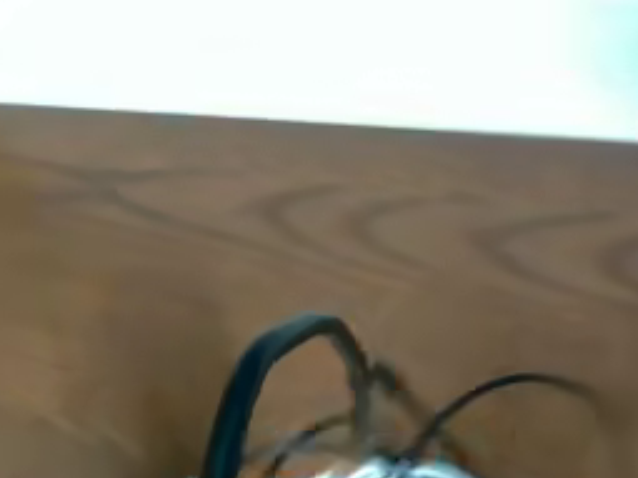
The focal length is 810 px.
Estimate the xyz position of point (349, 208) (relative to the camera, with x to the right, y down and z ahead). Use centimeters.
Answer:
(2.4, -2.6, 74.1)

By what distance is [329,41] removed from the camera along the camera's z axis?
692 mm

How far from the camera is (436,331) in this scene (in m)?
0.653

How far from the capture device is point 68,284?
0.809 meters

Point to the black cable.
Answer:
[248, 394]

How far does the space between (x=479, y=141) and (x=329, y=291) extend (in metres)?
0.183

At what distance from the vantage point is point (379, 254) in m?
0.706

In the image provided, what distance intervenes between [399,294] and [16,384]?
0.384 metres

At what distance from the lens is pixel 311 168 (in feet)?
2.563

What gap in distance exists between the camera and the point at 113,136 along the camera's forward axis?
906 mm

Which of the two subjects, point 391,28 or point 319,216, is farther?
point 319,216

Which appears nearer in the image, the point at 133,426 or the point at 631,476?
the point at 631,476

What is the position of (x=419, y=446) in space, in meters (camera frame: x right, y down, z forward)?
(0.072, 0.153, 0.609)

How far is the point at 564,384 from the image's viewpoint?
0.601 metres

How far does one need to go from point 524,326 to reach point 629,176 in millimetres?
145

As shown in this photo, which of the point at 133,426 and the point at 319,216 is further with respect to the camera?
the point at 319,216

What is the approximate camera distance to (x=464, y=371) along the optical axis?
0.629 metres

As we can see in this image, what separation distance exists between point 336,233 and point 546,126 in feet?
0.627
